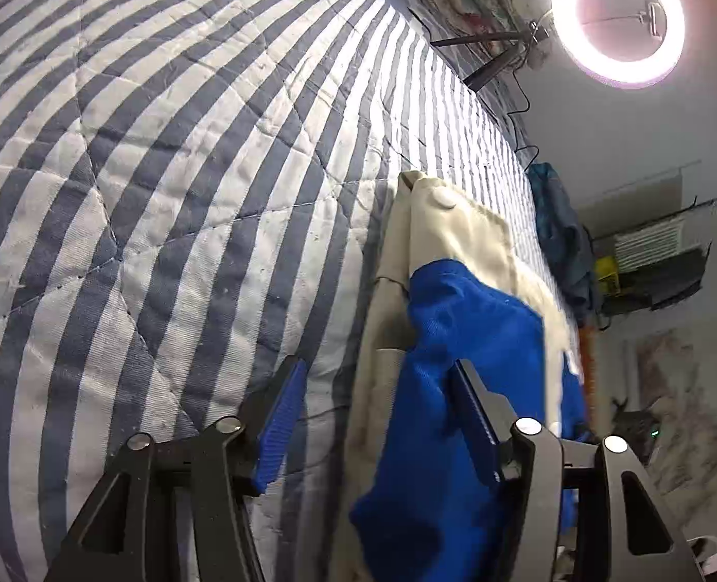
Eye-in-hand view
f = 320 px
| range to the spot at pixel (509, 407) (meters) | 0.08 |
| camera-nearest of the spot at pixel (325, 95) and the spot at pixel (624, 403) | spot at pixel (325, 95) |
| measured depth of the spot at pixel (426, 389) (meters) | 0.10 |
